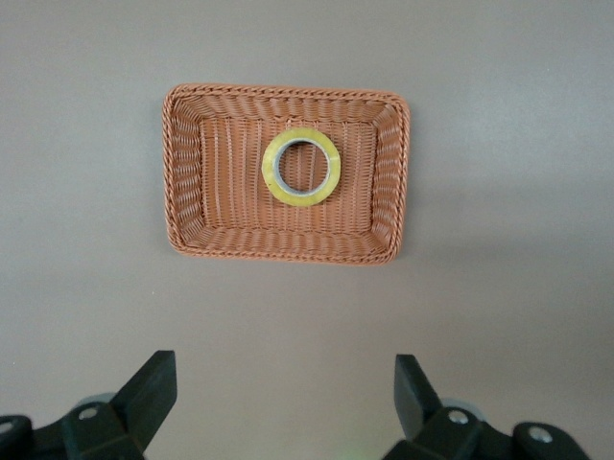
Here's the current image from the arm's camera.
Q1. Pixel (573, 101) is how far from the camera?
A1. Looks like 22.0 inches.

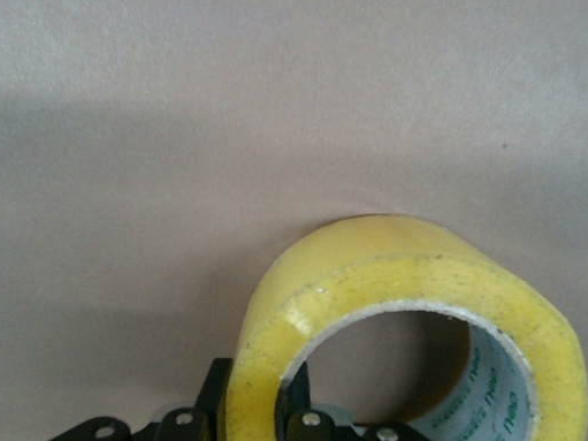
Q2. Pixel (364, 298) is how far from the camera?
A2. Looks like 4.7 inches.

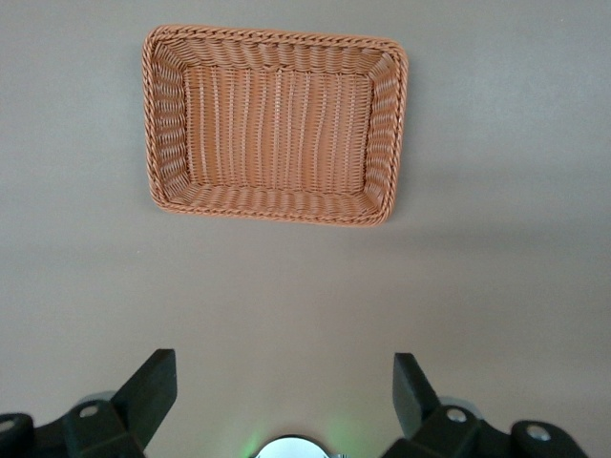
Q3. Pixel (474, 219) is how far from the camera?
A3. Looks like 22.8 inches.

